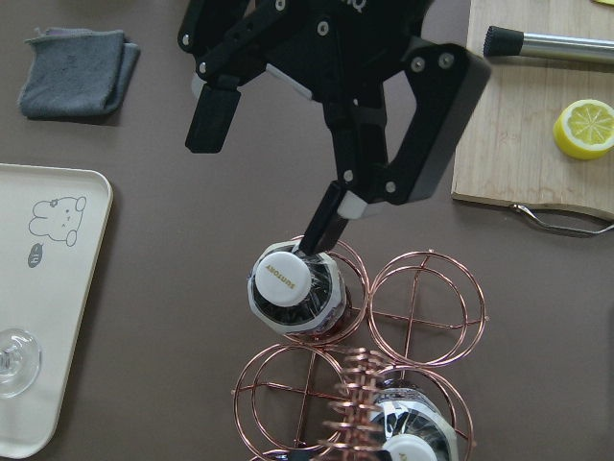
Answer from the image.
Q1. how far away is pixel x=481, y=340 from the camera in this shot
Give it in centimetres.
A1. It's 43.6 centimetres away.

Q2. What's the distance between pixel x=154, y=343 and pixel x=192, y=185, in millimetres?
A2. Approximately 177 millimetres.

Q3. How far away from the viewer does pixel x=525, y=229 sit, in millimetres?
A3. Maybe 461 millimetres.

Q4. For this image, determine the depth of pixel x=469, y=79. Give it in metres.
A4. That's 0.154 metres.

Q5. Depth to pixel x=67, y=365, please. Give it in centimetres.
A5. About 45.9 centimetres from the camera.

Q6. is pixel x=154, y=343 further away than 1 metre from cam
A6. nope

